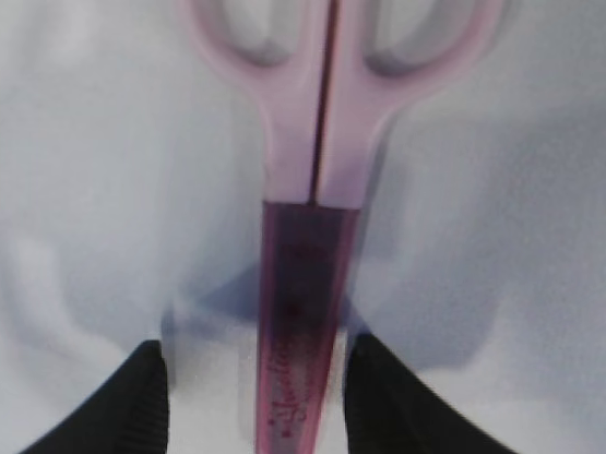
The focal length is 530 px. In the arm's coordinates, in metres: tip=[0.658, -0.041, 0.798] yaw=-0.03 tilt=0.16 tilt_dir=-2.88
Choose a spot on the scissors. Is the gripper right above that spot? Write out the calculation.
Scissors: at (309, 273)
Spot straight below the gripper: (253, 353)
Gap right in the image ≈ 0.011 m
Gap up in the image ≈ 0.024 m
Image right, in the arm's axes = (cos(yaw), sin(yaw)) = (cos(-0.03), sin(-0.03)) = (1.000, -0.030)
Image up, in the arm's axes = (-sin(yaw), cos(yaw)) = (0.030, 1.000)
Move = gap right · image right + gap up · image up = 0.011 · (1.000, -0.030) + 0.024 · (0.030, 1.000) = (0.012, 0.024) m
Goal = tip + move = (0.658, -0.041) + (0.012, 0.024) = (0.670, -0.017) m
Distance to move = √(0.012² + 0.024²) = 0.027 m
Lined up (within 0.02 m)? 0.027 ≥ 0.02, so no
